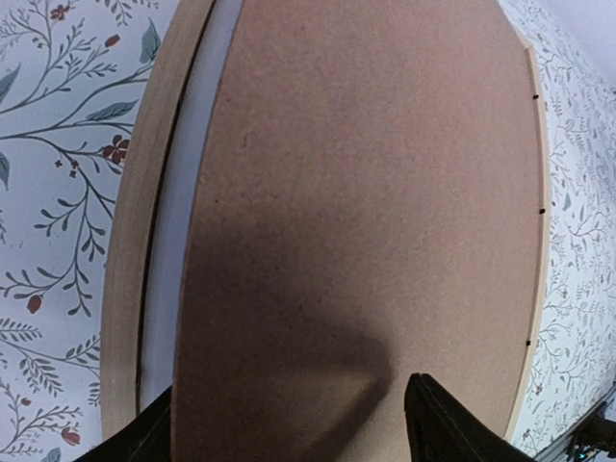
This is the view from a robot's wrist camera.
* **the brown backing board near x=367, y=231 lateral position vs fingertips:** 2 centimetres to the right
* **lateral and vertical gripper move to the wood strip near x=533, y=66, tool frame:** 25 centimetres to the right / 13 centimetres up
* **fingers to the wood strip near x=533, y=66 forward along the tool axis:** 26 centimetres
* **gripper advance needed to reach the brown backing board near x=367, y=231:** 4 centimetres
